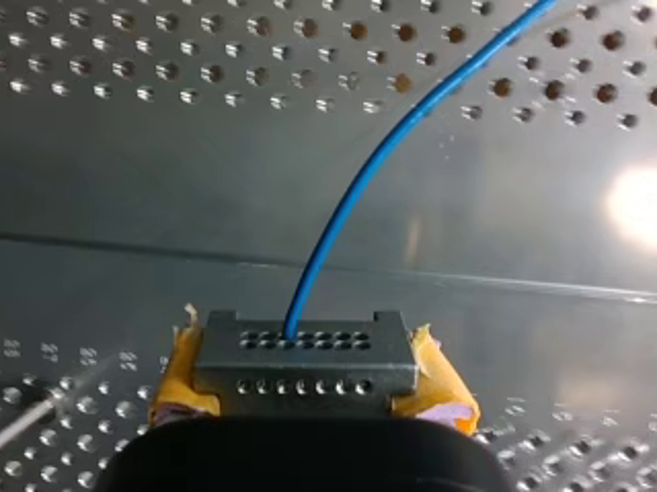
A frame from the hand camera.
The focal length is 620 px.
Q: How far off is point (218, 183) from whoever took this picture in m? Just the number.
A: 0.274
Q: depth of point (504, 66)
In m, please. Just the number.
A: 0.256
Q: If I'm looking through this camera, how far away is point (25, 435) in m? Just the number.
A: 0.304
